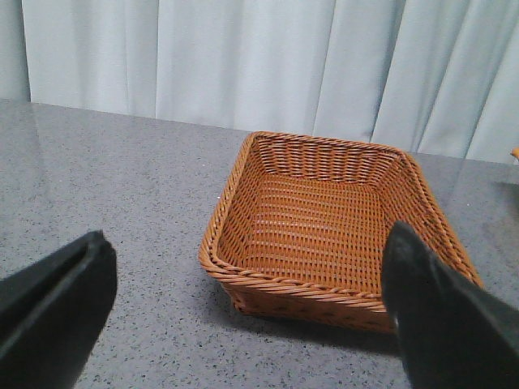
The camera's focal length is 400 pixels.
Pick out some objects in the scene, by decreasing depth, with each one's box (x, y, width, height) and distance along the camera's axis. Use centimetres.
- white curtain: [21, 0, 498, 163]; 71.9 cm
- brown wicker basket: [199, 132, 282, 200]; 48.6 cm

